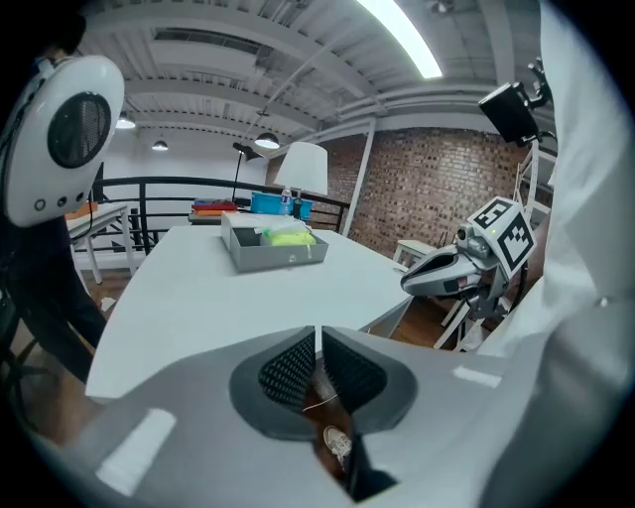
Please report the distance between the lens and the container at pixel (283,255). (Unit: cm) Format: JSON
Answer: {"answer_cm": 33.3}
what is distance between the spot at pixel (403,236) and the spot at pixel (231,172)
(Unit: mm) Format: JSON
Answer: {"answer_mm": 5354}
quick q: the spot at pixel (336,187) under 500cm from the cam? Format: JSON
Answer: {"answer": true}
